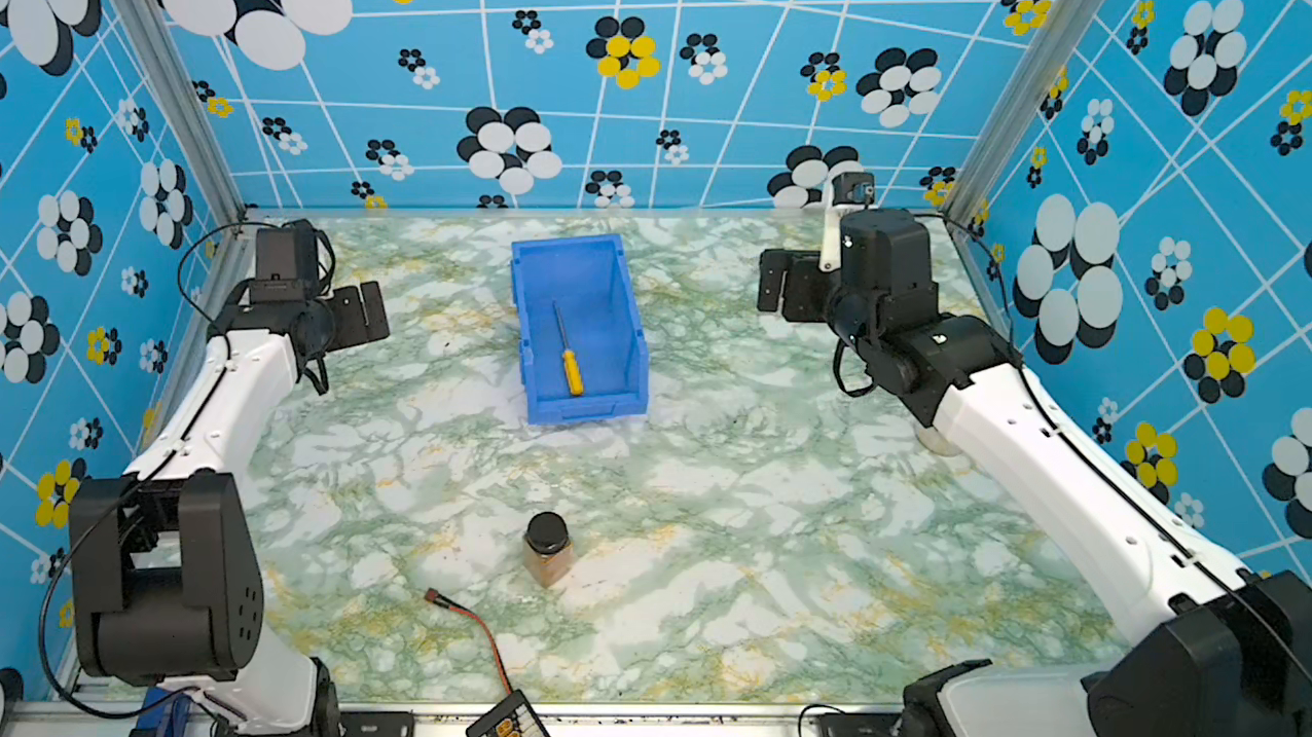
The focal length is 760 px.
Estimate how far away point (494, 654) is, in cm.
80.7
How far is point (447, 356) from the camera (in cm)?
105.9
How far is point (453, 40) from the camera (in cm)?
104.1
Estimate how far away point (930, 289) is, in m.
0.600
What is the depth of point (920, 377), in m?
0.561
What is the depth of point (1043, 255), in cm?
105.0
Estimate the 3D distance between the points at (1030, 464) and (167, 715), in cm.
78.8
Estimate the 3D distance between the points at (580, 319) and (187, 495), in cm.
69.1
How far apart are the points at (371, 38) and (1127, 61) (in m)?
0.936
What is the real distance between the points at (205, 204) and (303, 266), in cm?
58.0
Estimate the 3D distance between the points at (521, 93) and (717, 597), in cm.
71.2
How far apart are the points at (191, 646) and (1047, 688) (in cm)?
57.3
